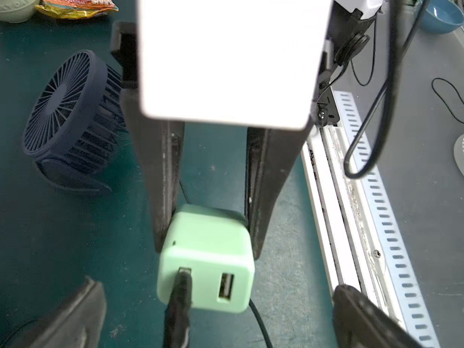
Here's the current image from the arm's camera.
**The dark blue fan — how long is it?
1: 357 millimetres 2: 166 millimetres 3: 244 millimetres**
2

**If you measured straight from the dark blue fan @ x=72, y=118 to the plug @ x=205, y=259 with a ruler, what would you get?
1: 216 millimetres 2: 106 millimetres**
1

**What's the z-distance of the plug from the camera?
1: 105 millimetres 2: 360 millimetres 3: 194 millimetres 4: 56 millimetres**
1

